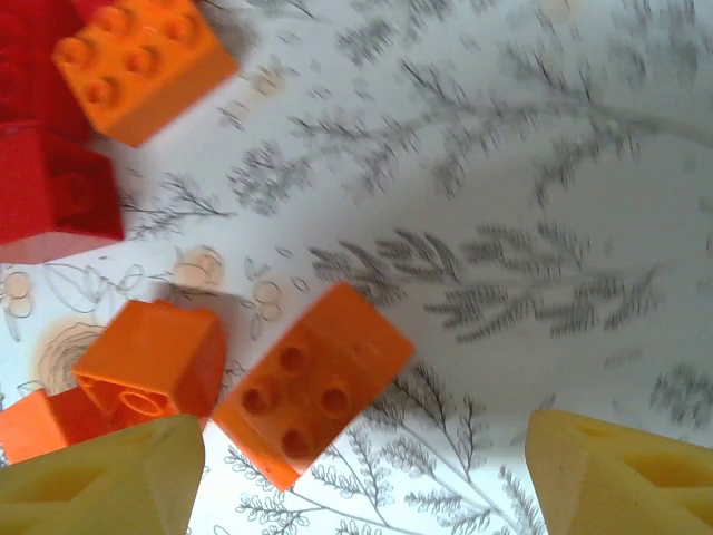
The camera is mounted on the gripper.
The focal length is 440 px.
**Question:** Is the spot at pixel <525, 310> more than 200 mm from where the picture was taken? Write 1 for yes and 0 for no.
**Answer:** 0

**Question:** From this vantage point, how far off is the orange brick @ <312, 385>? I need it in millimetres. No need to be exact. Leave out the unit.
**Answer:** 122

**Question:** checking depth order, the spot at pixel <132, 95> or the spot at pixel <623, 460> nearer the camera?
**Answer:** spot at pixel <623, 460>

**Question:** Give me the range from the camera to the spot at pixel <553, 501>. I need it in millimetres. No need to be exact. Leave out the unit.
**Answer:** 83

